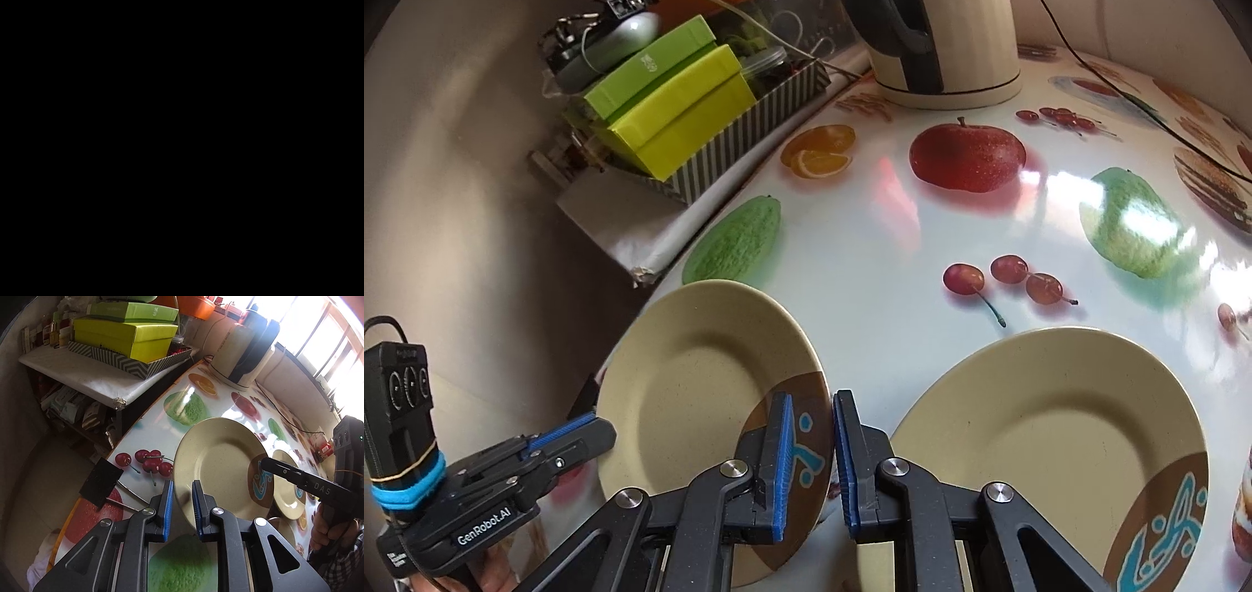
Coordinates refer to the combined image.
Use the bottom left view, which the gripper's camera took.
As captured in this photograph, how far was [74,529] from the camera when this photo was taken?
92 millimetres

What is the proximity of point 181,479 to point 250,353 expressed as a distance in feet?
0.956

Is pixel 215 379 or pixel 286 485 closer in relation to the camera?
pixel 286 485

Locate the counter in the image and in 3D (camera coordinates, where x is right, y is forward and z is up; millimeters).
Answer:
(154, 432), at (-35, 185, 22)

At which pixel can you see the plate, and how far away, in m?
(218, 464), 0.151 m

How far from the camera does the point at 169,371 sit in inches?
12.14

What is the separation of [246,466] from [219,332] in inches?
21.34

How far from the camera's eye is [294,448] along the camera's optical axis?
1.049ft

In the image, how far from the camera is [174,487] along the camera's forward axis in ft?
0.384

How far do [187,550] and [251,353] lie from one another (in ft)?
1.172

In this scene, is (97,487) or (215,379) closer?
(97,487)

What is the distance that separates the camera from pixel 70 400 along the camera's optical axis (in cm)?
38.9

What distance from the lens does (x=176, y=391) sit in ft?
0.806

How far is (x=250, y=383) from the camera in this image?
1.140 feet

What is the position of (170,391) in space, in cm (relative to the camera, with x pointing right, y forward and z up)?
(-1.9, 24.1, 10.5)

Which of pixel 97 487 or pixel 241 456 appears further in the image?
pixel 241 456

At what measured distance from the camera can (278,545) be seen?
4.4cm

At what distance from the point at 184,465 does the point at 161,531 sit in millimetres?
72

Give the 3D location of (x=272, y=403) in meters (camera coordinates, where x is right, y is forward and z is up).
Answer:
(0.347, 0.429, 0.173)
